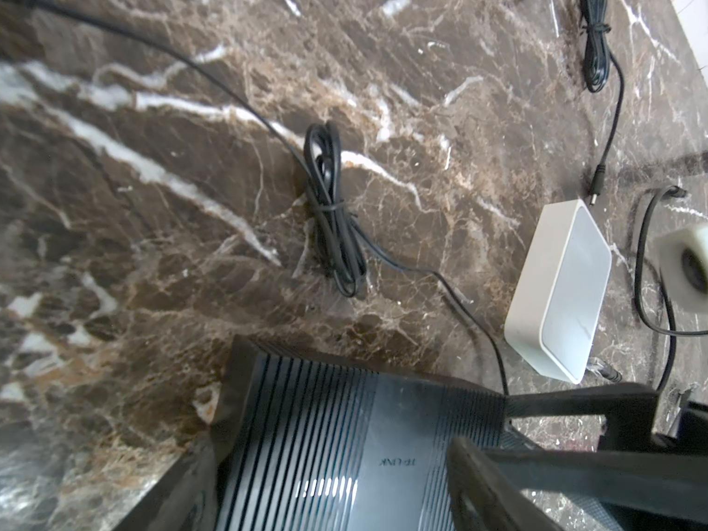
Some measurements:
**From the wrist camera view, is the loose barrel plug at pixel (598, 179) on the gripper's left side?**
No.

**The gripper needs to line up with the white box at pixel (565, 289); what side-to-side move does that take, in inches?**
I need to move sideways to line up with the white box at pixel (565, 289), and the move is 6 in to the right.

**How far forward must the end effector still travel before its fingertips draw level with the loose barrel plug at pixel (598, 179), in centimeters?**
Moving straight along its axis, the tool tip reaches the level of the loose barrel plug at pixel (598, 179) after 21 cm.

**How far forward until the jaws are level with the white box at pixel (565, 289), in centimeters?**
The forward offset of the white box at pixel (565, 289) from the gripper's fingertips along the gripper's axis is 12 cm.

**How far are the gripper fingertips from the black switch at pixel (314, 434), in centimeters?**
The Euclidean distance from the gripper fingertips to the black switch at pixel (314, 434) is 1 cm.

